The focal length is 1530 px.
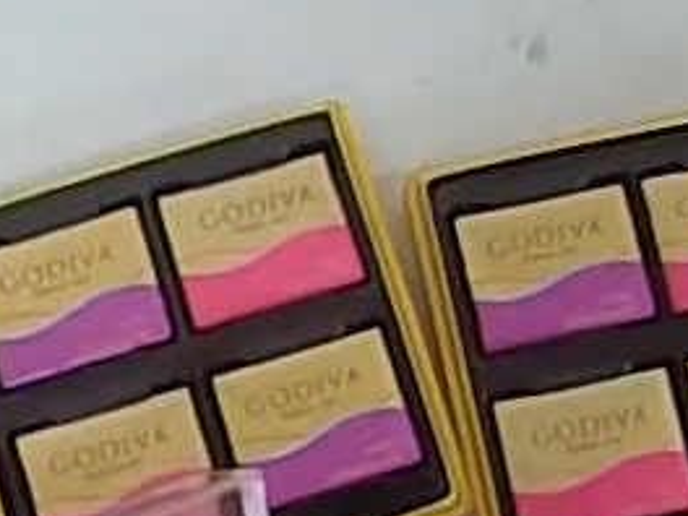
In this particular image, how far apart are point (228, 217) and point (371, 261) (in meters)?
0.03

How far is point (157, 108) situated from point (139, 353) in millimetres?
71

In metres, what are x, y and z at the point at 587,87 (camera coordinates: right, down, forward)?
(0.059, -0.042, 0.371)

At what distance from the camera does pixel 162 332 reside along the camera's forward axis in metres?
0.33

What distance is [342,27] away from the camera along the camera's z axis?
379mm

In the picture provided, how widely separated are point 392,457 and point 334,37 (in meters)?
0.11

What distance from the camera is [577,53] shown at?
1.226ft

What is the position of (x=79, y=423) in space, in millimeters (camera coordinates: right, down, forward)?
(-57, 36, 331)

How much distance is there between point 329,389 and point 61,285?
6.3 cm

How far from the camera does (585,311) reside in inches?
13.06

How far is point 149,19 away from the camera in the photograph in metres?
0.38

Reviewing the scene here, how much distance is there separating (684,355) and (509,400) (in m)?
0.04

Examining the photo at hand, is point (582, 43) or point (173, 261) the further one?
point (582, 43)

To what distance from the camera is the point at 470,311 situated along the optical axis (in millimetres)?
333

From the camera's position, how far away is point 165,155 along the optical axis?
13.53 inches

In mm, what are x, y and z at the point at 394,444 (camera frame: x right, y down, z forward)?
(11, 40, 329)

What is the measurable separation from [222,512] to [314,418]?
28 millimetres

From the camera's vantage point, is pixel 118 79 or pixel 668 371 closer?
pixel 668 371

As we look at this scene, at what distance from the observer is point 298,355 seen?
33.3 cm

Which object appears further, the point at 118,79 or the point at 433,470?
the point at 118,79

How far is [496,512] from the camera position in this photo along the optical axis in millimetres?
325
